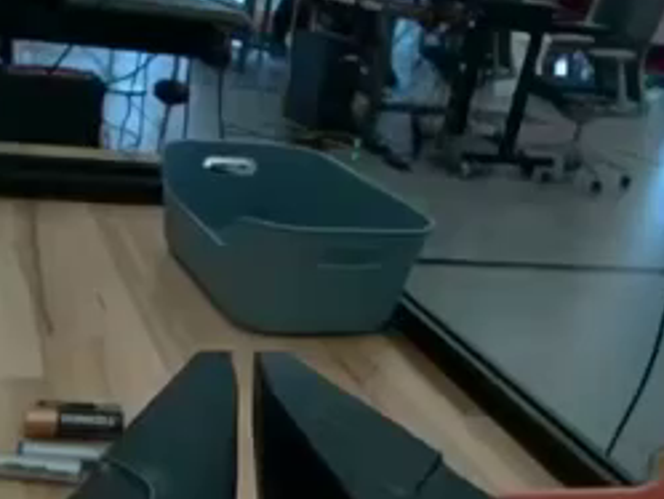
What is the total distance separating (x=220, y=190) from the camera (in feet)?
2.304

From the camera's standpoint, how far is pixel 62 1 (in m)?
0.556

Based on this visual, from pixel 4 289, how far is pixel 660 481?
0.383 meters

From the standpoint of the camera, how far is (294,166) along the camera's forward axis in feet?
2.317

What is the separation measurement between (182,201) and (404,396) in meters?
0.213

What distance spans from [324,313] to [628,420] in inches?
89.38

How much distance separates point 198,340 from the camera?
1.761 feet

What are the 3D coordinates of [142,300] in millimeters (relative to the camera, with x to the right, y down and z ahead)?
(-129, 34, 574)

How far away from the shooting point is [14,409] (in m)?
0.415

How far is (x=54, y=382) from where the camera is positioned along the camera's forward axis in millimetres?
449

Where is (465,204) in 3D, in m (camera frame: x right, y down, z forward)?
(0.607, -0.219, 4.380)

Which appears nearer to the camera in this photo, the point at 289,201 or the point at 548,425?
the point at 548,425

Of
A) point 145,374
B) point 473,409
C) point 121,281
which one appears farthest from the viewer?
point 121,281

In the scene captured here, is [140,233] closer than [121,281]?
No

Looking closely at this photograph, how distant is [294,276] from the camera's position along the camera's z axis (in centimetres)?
54.7

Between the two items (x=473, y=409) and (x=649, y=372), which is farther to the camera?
(x=649, y=372)

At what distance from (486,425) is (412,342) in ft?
0.324

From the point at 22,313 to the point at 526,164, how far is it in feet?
15.194

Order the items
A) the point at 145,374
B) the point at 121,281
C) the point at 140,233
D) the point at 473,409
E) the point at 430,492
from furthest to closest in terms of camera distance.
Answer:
the point at 140,233 > the point at 121,281 > the point at 473,409 > the point at 145,374 > the point at 430,492

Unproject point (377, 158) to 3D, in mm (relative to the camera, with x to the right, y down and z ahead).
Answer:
(208, -473, 4661)

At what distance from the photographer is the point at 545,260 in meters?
3.808

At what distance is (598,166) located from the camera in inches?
200.05

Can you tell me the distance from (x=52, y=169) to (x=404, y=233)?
1.142ft
